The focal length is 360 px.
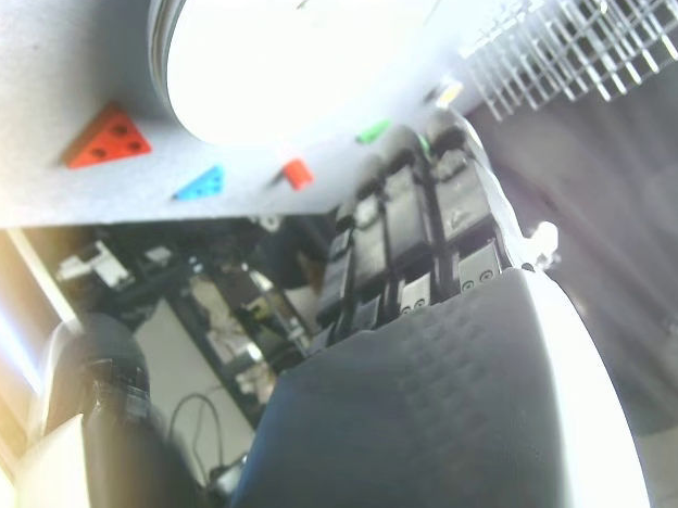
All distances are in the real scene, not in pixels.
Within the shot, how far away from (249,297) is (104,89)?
2.237 m

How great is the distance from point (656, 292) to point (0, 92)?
111.7cm

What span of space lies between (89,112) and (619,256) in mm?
1028

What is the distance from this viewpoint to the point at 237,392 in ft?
7.648

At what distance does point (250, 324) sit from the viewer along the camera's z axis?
236.0 cm

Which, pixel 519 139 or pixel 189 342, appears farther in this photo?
pixel 189 342

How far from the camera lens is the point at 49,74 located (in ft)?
0.567

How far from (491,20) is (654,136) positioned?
56.6cm

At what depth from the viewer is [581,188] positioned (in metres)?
0.836

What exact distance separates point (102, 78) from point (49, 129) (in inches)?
1.64

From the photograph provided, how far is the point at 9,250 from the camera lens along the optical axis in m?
0.507

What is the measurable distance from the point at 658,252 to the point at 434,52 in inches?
29.74

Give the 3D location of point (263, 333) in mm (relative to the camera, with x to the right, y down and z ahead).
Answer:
(-498, 530, 2369)

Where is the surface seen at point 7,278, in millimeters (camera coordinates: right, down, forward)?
(-427, 32, 472)

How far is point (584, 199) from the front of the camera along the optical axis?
839mm

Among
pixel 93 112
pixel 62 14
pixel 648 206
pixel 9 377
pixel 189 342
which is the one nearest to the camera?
pixel 62 14

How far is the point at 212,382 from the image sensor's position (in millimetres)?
2307

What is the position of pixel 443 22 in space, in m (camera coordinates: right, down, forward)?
(0.106, -0.234, 0.364)

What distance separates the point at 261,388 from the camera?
2.351m

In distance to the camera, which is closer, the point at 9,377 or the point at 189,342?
the point at 9,377

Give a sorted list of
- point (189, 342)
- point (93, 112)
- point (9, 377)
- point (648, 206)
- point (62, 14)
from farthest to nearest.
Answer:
point (189, 342) → point (648, 206) → point (9, 377) → point (93, 112) → point (62, 14)

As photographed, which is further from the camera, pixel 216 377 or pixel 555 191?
pixel 216 377

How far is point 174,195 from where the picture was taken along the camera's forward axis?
361mm
